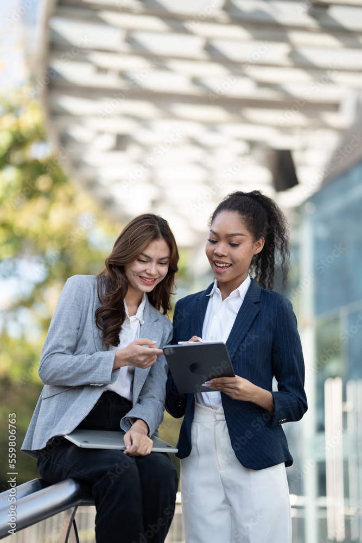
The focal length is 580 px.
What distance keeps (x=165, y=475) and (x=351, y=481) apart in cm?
508

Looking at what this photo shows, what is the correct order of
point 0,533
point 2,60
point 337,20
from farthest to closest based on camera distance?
point 2,60
point 337,20
point 0,533

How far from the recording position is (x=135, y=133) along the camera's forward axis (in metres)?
7.91

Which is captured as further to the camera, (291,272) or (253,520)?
(291,272)

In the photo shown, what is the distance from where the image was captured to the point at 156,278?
2520mm

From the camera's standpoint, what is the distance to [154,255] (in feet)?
8.16

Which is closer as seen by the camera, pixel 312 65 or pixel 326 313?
pixel 312 65

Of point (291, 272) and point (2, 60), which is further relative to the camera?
point (2, 60)

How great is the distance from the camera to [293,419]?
2379 mm

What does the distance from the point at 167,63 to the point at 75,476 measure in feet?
16.3

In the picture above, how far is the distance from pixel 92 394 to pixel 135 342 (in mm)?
269

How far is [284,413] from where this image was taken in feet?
7.52

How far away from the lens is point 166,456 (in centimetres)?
232

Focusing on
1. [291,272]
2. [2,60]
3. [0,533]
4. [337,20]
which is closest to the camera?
[0,533]

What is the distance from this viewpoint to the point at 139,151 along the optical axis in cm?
824

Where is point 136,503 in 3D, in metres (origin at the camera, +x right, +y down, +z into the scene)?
(-0.16, 0.82, 2.05)

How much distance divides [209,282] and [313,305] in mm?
3850

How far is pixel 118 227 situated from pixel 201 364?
38.6 feet

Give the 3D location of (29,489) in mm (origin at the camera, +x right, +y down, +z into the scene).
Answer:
(-578, 829, 2209)

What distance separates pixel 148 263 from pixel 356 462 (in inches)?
195

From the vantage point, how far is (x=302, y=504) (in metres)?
7.52

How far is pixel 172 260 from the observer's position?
2604mm

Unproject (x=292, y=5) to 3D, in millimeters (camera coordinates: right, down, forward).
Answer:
(1012, -2405, 5254)
